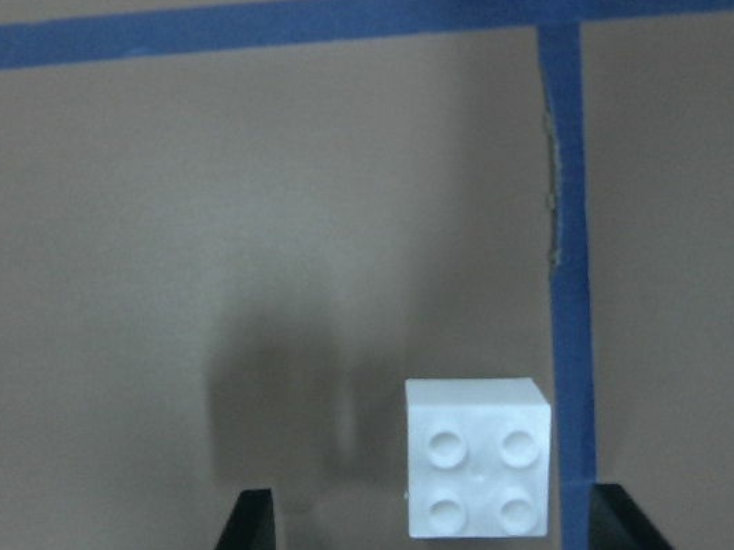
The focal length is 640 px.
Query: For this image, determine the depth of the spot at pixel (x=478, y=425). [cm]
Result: approximately 14.0 centimetres
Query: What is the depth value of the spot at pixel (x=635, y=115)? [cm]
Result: approximately 15.0 centimetres
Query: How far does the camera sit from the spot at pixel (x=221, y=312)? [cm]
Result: approximately 15.8 centimetres
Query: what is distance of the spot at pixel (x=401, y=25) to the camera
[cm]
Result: approximately 14.8 centimetres
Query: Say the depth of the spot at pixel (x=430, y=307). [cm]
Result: approximately 15.7 centimetres
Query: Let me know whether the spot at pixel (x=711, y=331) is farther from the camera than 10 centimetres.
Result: yes
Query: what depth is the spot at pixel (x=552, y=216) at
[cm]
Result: approximately 15.4 centimetres
